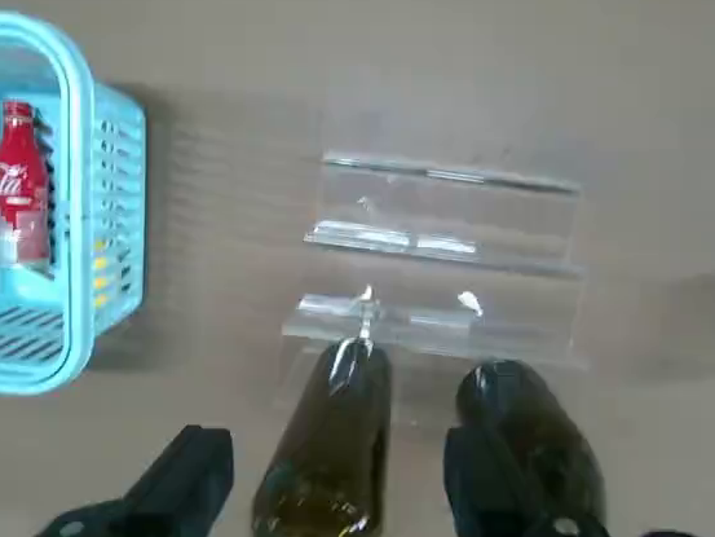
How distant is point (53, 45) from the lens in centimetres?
40.7

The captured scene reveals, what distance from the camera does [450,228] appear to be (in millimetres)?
584

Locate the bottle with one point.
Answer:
[332, 448]

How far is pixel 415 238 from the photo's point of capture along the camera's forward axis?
0.59 metres

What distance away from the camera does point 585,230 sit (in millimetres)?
573

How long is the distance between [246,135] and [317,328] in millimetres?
242

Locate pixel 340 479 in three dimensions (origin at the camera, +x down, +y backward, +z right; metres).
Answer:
(0.111, -0.260, -0.009)

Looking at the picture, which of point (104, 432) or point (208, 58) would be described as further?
point (104, 432)

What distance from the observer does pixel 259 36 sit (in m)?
0.57

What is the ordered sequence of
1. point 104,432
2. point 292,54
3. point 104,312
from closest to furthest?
point 104,312, point 292,54, point 104,432

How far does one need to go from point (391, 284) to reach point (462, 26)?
299 mm

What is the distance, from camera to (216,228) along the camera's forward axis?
0.60m

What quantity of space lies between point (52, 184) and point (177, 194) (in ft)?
0.50

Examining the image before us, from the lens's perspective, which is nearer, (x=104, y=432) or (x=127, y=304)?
(x=127, y=304)

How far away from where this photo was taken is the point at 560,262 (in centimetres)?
58.1

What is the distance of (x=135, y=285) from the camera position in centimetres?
60.0

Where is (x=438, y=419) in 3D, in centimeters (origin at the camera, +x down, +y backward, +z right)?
(19.1, -62.2, 10.3)

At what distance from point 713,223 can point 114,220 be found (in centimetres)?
66.5
